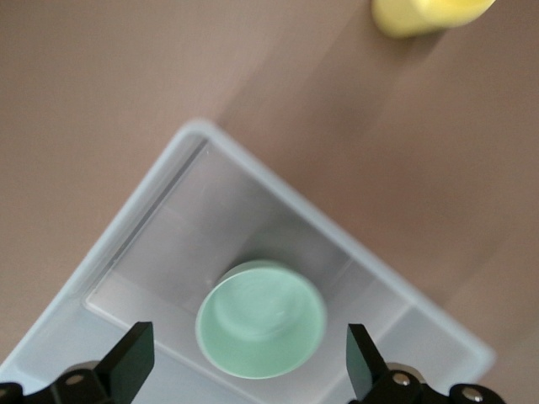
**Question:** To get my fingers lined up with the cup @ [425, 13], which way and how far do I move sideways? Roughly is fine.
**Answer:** Roughly 12 cm right for the cup @ [425, 13].

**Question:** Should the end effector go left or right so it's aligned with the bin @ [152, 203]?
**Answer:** For the bin @ [152, 203], it's left.

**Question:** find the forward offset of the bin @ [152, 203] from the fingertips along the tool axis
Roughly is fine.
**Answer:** About 14 cm, forward only.

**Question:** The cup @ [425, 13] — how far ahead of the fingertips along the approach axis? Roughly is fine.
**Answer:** 9 cm in the pointing direction.

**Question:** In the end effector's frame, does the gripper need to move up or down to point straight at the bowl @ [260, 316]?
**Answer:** Go down.

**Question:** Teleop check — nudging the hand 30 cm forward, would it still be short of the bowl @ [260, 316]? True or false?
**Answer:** False.

